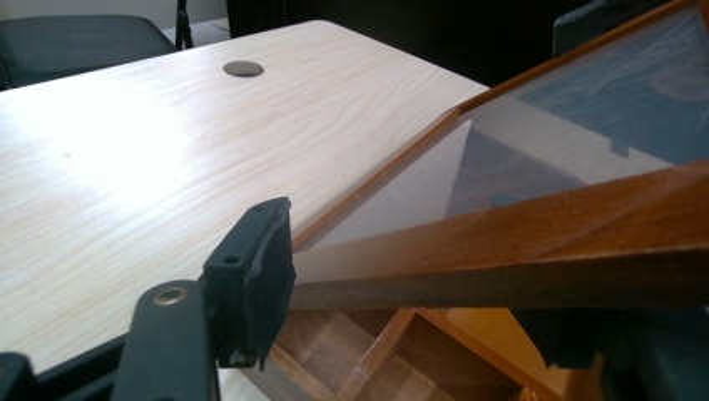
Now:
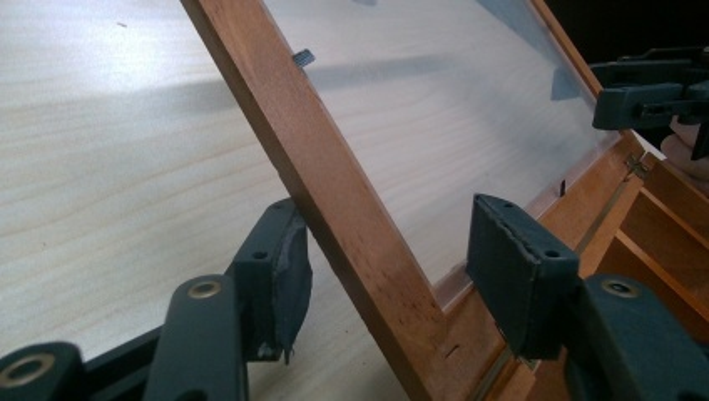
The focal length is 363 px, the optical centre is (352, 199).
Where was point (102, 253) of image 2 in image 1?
[67, 287]
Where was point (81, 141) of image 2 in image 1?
[49, 232]
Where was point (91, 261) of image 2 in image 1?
[61, 293]
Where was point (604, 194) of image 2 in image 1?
[392, 167]
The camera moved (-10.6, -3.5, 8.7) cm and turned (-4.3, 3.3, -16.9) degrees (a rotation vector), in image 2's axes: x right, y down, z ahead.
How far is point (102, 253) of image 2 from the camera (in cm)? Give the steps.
In image 1: (67, 287)
Lens distortion: small
Corrected for the turn = (67, 287) rotated by (4.3, -3.3, 16.9) degrees = (24, 170)
Disparity in y = 170 - 253 = -83 px
Pixels from centre = 170 - 199 = -29 px
Depth = (focal length * move down - pixels from centre * move ahead) / disparity = (363 * (-3.5) - (-29) * 8.7) / (-83) = (-1270.5 - (-252.3)) / (-83) = -1018.2 / (-83) = 12.3 cm
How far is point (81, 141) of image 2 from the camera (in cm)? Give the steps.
In image 1: (49, 232)
Lens distortion: small
Corrected for the turn = (49, 232) rotated by (4.3, -3.3, 16.9) degrees = (18, 108)
Disparity in x = 18 - 81 = -63 px
Pixels from centre = 18 - 352 = -334 px
Depth = (focal length * move right - pixels from centre * move ahead) / disparity = (363 * (-10.6) - (-334) * 8.7) / (-63) = (-3847.8 - (-2905.8)) / (-63) = -942 / (-63) = 15.0 cm
